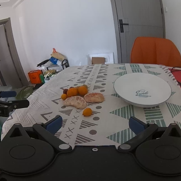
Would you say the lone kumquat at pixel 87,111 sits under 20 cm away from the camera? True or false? False
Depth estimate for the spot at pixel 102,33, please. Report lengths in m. 1.592 m
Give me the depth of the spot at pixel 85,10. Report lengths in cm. 142.4 cm
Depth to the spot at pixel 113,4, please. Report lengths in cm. 124.1 cm
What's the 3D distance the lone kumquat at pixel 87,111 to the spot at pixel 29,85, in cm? 285.7 cm
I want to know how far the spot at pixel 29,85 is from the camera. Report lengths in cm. 257.3 cm
